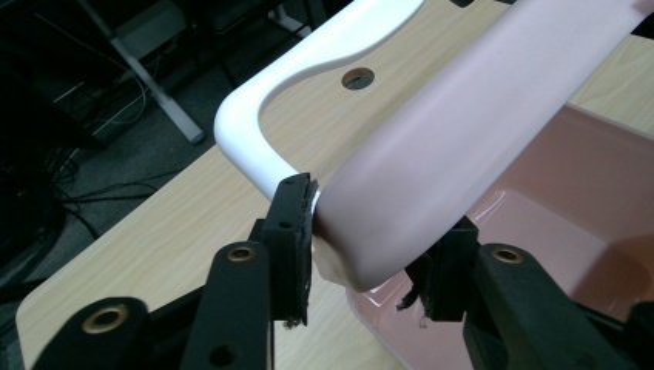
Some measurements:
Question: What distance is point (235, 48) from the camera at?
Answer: 1769 millimetres

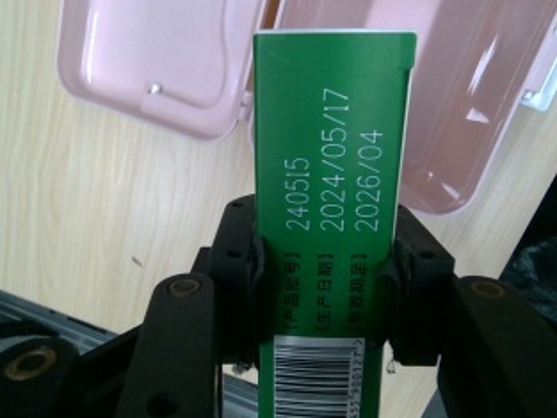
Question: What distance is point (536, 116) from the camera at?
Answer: 347 millimetres

